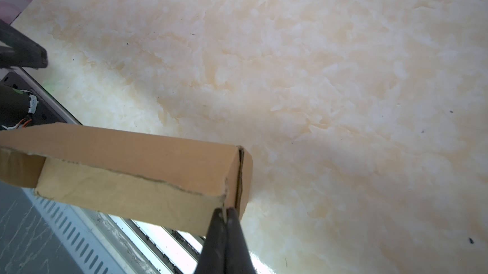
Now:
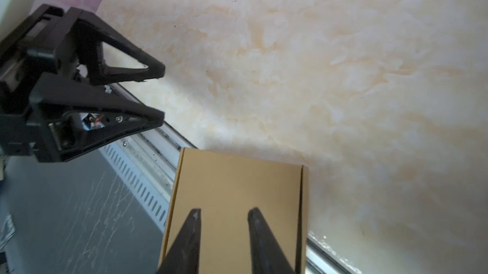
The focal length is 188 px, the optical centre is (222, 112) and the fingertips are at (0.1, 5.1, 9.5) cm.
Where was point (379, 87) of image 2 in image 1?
[305, 136]
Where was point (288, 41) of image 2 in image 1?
[238, 83]
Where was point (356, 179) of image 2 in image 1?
[284, 215]
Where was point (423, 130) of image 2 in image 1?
[333, 175]
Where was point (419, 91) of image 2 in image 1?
[331, 142]
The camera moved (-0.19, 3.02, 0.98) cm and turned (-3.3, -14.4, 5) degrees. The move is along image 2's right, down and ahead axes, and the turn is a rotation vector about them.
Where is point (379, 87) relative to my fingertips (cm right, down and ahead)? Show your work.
In image 1: (305, 136)
Lens distortion: small, but non-square pixels can throw off triangulation
Depth ~ 21.4 cm
Right of the camera ~ 17.9 cm
Down from the camera ~ -2.6 cm
From the fingertips = (right, down, depth) - fingertips = (17.9, -2.6, 21.4) - (0.1, 5.1, 9.5) = (17.8, -7.7, 11.9) cm
If I closed now, would that point be between the fingertips? no
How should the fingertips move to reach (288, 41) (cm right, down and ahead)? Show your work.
In image 1: (238, 83)
Lens distortion: small, but non-square pixels can throw off triangulation
Depth ~ 27.2 cm
Right of the camera ~ 9.6 cm
Down from the camera ~ -9.6 cm
From the fingertips = (right, down, depth) - fingertips = (9.6, -9.6, 27.2) - (0.1, 5.1, 9.5) = (9.5, -14.7, 17.7) cm
If I closed now, would that point be between the fingertips? no
